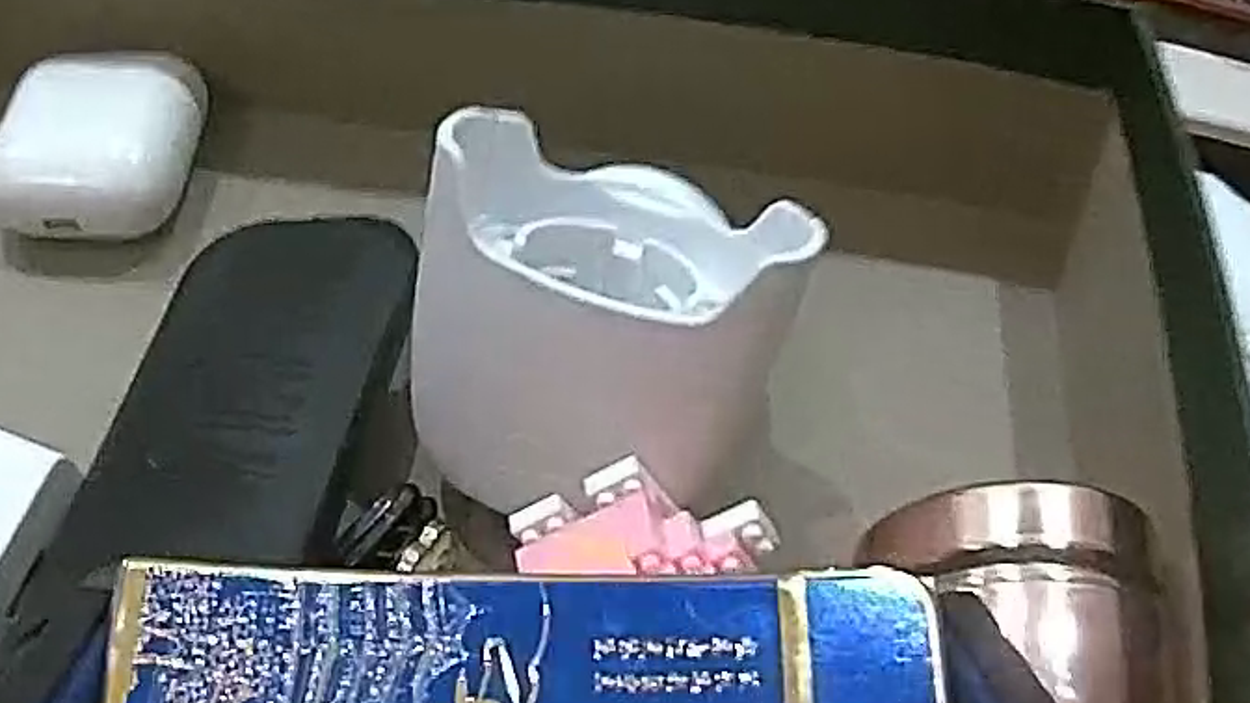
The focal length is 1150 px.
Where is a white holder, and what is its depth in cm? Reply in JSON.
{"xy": [594, 317], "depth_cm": 14.7}
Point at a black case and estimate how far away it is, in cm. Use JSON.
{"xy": [263, 391], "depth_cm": 17.6}
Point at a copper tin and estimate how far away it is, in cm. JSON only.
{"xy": [1042, 579], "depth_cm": 13.0}
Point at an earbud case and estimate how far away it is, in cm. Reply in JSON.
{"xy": [95, 140], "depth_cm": 20.9}
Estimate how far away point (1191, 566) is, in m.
0.135
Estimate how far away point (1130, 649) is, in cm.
12.5
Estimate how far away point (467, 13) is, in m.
0.208
